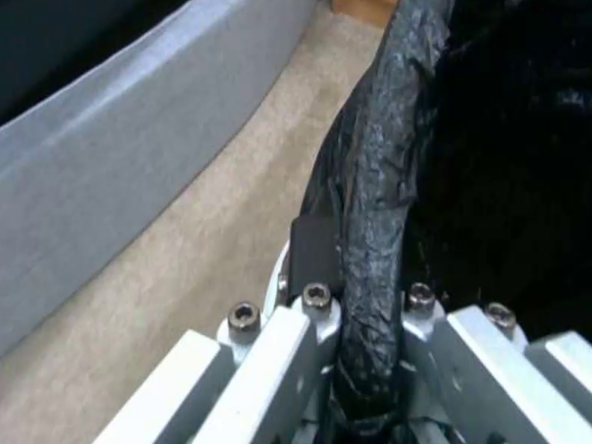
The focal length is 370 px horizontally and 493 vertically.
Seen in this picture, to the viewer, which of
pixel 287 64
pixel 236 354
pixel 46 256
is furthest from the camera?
pixel 287 64

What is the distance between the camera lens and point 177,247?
0.531 meters

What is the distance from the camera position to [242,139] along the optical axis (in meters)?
0.632

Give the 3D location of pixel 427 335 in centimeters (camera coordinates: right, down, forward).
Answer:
(3.4, 2.2, 9.3)

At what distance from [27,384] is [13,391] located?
1.4 cm

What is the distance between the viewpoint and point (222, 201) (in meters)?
0.569

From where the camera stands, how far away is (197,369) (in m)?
0.080

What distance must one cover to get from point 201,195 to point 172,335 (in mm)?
175

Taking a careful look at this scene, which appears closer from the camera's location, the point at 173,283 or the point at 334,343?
the point at 334,343

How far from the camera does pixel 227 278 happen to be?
0.507 m

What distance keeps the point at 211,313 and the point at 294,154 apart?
0.248m

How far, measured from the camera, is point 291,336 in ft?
0.278

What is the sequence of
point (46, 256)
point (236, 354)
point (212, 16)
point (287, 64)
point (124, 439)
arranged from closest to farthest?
point (124, 439) → point (236, 354) → point (46, 256) → point (212, 16) → point (287, 64)

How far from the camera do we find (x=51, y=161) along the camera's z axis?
39.7 cm

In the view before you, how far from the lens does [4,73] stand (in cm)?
36.1

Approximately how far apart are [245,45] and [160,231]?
0.822 feet

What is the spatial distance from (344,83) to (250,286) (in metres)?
0.376

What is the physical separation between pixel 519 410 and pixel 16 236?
478 mm

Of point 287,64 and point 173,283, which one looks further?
point 287,64

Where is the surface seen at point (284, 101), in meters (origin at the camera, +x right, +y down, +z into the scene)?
(-0.021, -0.169, 0.680)

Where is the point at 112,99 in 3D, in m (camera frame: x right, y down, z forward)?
(-0.211, -0.106, 0.422)

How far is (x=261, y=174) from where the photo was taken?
596mm

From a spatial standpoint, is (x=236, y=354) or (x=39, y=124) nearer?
(x=236, y=354)
